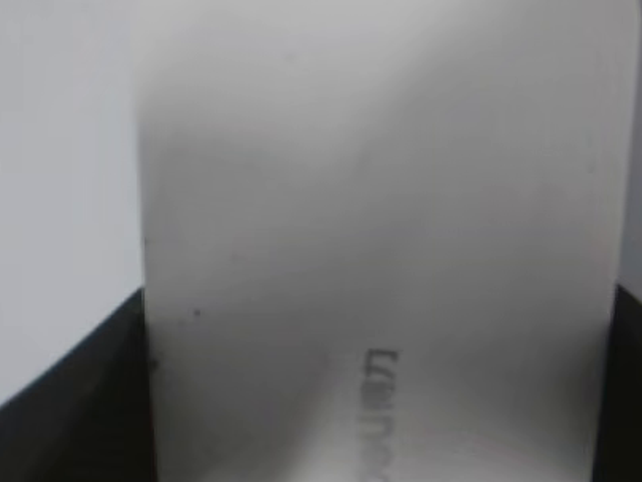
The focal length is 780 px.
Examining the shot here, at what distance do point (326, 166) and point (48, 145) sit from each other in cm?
7.8

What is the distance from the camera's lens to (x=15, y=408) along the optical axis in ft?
0.290

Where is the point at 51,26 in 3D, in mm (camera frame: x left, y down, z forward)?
(48, -39, 142)

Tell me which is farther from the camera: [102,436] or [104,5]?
[104,5]

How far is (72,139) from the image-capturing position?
14.9 cm

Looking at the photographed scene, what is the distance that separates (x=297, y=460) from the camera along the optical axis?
107 millimetres

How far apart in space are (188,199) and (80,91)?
0.194 feet

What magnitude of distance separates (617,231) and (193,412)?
5.9 centimetres

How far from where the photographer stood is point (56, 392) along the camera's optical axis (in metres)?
0.091

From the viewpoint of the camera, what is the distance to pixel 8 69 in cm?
14.8

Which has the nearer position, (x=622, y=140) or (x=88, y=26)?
(x=622, y=140)

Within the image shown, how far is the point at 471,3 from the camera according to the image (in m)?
0.088

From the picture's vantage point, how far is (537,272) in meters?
0.096

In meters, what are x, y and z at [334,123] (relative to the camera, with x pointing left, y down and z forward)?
(-0.002, -0.014, 0.093)

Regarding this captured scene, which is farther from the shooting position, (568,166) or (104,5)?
(104,5)

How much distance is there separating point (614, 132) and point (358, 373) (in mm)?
44

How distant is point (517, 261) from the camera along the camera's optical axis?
0.315 ft

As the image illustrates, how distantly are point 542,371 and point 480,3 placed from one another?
0.047 meters

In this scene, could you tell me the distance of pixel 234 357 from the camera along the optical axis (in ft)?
0.338

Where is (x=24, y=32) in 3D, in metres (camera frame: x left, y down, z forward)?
(0.054, -0.038, 0.144)

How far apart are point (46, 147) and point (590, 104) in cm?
10.4
